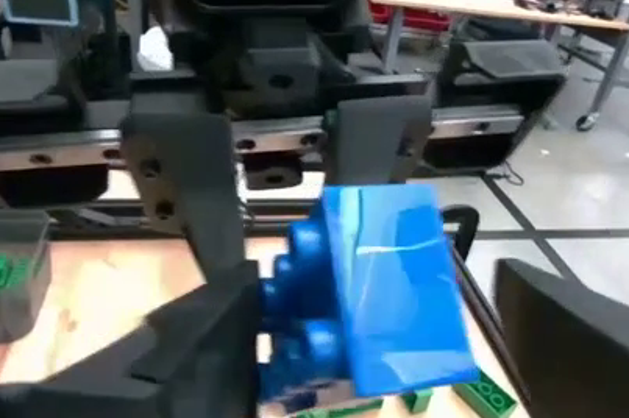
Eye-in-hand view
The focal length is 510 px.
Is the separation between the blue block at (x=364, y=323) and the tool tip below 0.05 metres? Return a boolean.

True

